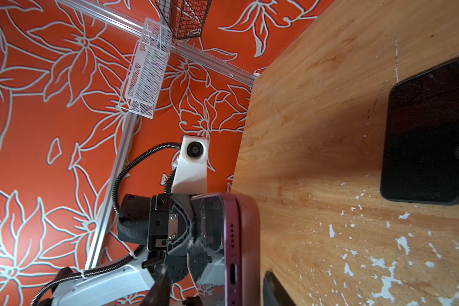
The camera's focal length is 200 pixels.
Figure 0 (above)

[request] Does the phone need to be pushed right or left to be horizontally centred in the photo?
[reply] left
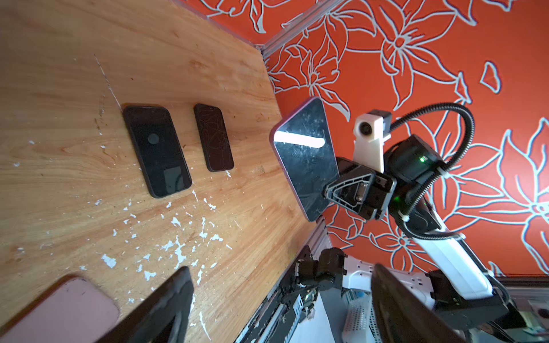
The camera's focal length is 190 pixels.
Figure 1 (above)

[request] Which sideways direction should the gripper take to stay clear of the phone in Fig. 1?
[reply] right
